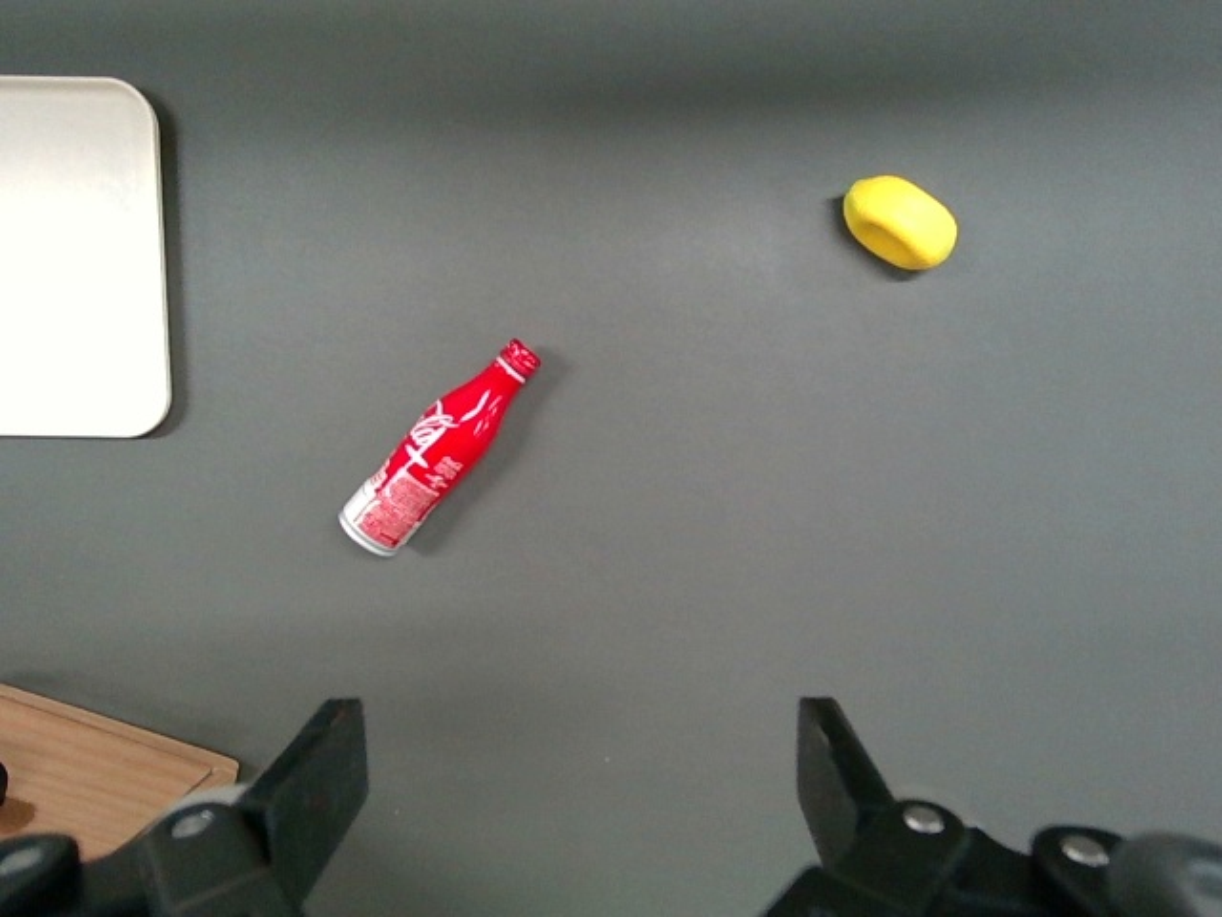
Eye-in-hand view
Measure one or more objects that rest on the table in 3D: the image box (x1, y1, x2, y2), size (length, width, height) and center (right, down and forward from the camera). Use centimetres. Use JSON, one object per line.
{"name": "red coca-cola bottle", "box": [340, 340, 540, 556], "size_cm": [18.0, 4.9, 6.5], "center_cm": [-11.8, -0.9, 54.4]}
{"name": "yellow lemon", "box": [844, 176, 959, 271], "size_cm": [8.3, 5.0, 4.8], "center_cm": [20.6, -17.0, 53.6]}

